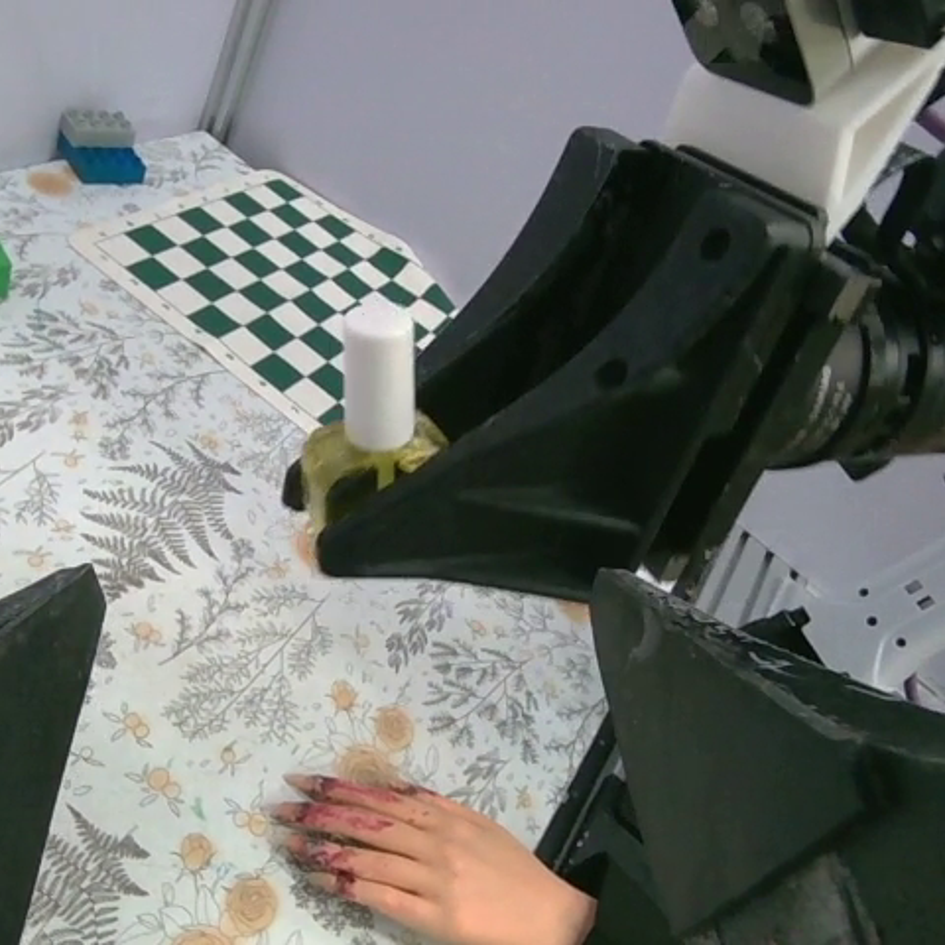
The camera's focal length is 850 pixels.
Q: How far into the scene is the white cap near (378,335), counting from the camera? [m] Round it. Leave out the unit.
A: 0.18
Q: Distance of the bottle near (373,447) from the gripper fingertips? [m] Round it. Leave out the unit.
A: 0.05
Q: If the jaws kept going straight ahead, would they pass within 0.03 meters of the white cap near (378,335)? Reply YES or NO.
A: YES
